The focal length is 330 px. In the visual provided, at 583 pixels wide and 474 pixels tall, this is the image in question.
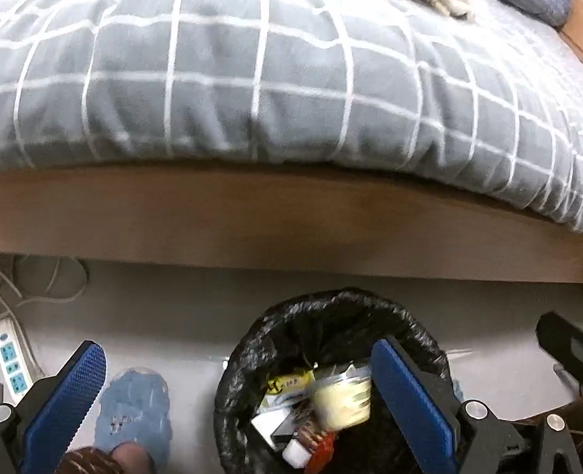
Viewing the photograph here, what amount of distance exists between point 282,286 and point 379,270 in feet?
0.911

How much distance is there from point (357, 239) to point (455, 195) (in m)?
0.104

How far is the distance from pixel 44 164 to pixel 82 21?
0.095 metres

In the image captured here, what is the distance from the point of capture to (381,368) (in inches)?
4.29

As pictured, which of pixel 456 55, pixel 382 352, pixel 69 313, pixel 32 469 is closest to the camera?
pixel 32 469

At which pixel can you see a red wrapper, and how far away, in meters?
(319, 458), 0.404 meters

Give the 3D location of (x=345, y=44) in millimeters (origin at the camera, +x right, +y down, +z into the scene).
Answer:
(35, -109, 165)

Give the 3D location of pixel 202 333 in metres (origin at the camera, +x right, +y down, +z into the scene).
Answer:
(-0.156, 0.172, 0.560)

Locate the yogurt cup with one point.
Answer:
(341, 397)

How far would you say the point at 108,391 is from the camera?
17.56 inches

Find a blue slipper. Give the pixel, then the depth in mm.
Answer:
(134, 409), 435 mm

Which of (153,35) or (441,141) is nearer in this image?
(153,35)

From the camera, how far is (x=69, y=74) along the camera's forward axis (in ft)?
0.445

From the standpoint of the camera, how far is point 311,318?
1.217ft

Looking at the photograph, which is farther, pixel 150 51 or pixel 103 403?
pixel 103 403

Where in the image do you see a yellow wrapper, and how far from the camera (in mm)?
(285, 380), 495 mm

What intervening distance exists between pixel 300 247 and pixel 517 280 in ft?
1.310

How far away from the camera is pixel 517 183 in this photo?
0.211 m

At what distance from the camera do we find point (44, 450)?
5.2 cm

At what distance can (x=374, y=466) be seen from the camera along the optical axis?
1.206 ft

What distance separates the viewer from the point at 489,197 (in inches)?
10.60
